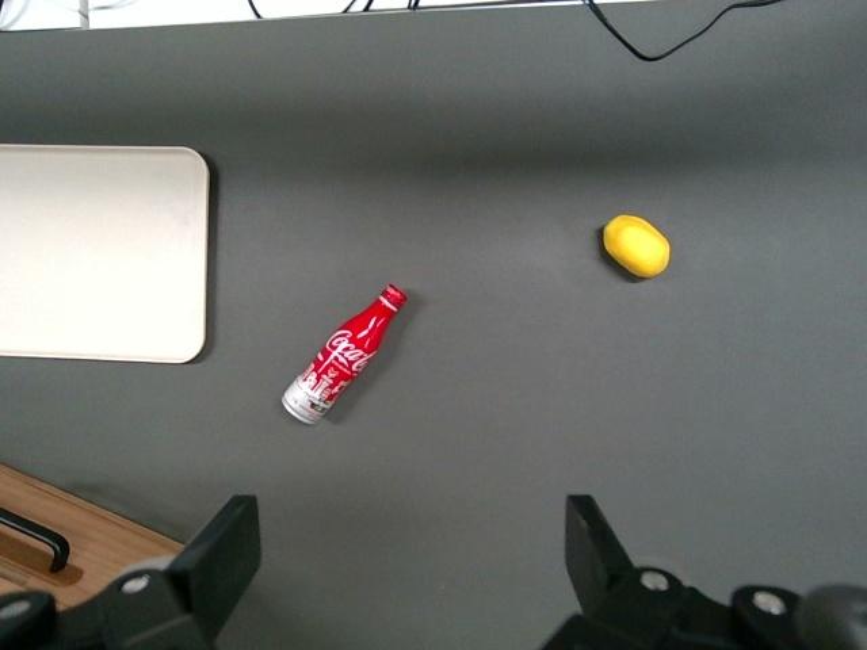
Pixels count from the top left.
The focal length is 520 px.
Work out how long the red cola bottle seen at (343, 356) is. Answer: 19.5 centimetres
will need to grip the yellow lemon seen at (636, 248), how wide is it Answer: 5.8 centimetres
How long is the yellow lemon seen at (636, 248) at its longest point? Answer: 8.4 centimetres
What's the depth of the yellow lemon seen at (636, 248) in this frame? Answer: 59.0 centimetres
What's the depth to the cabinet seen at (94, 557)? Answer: 58.5 centimetres
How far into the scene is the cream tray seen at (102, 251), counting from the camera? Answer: 66.3 centimetres
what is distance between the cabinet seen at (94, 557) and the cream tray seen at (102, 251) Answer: 36.9 centimetres
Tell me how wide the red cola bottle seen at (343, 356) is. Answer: 5.2 centimetres
